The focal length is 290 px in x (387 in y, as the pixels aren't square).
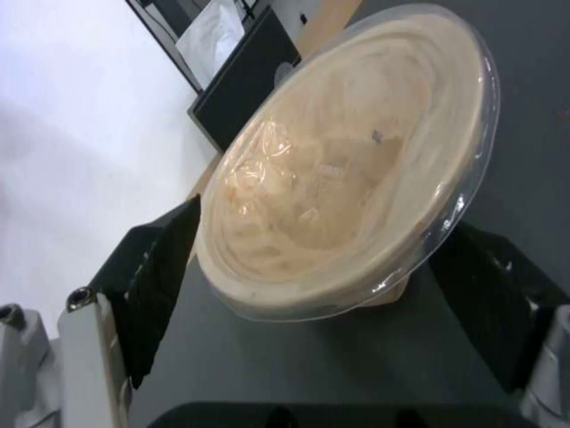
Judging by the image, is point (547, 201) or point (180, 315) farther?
point (180, 315)

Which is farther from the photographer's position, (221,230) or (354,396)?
(221,230)

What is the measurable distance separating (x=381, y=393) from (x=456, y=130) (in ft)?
0.313

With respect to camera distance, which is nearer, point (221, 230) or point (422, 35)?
point (422, 35)

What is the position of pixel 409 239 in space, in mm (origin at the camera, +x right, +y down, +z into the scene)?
(35, 5, 82)

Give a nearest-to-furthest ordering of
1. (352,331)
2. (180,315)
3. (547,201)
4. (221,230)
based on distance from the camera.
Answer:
1. (547,201)
2. (352,331)
3. (221,230)
4. (180,315)

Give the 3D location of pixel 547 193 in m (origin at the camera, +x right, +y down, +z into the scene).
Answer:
(0.117, -0.007, 0.127)

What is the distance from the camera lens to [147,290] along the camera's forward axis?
8.4 cm

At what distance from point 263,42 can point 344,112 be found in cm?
35.5

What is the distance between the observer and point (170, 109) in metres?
0.604

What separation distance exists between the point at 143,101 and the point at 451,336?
617mm

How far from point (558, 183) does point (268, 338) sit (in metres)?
0.174

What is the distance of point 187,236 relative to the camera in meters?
0.113

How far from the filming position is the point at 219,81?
1.577 feet

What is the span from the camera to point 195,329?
0.293 meters

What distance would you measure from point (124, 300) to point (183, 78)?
0.605 meters

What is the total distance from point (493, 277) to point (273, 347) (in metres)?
0.146

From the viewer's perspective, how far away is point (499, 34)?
195mm

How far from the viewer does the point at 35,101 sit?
0.515 meters

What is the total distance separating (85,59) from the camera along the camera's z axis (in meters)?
0.533

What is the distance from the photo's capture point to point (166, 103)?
0.599 m

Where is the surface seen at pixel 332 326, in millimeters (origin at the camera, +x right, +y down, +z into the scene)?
(29, 50, 174)

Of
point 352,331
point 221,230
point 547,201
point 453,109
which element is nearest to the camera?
point 453,109
